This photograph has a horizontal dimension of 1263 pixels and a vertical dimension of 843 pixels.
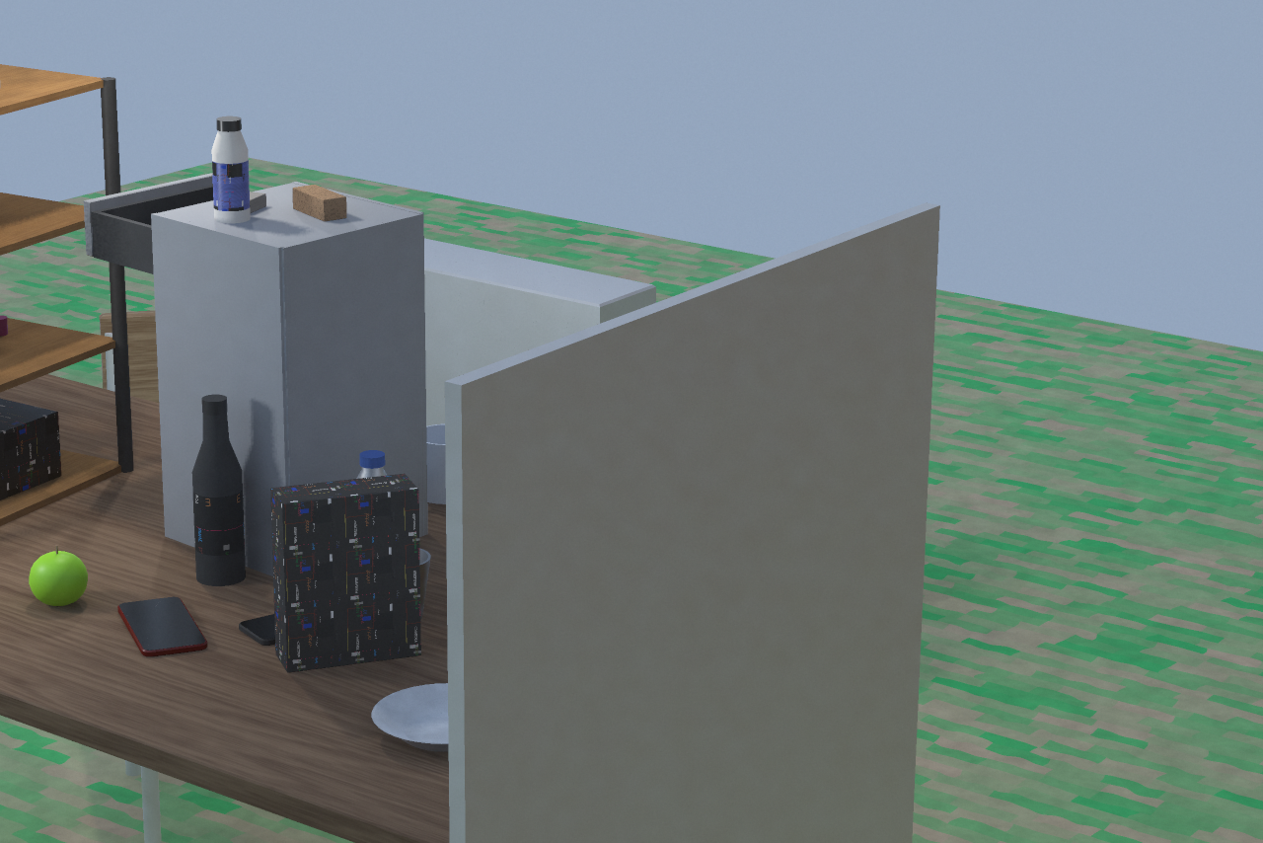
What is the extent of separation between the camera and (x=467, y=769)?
2.814 m

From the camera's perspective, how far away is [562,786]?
295.6cm

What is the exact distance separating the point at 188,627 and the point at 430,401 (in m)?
1.823

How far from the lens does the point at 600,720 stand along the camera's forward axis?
2989 mm

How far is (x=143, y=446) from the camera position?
13.226 ft

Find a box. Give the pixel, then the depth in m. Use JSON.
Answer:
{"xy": [320, 202], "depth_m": 3.536}

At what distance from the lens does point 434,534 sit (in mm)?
3711

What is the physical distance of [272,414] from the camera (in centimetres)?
349.4

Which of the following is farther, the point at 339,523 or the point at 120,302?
the point at 120,302

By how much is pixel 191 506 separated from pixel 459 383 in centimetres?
103.7

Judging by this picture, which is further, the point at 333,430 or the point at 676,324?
the point at 333,430

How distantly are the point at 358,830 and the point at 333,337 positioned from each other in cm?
77.6

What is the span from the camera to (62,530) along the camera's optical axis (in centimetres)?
371.2

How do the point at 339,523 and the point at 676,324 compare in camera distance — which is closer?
the point at 676,324

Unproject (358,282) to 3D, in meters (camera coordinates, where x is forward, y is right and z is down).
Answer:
(3.522, -0.331, -0.168)

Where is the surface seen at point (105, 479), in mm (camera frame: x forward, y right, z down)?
(3899, -707, 78)

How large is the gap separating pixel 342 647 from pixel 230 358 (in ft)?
1.423

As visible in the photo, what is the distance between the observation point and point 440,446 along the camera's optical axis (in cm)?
379.5
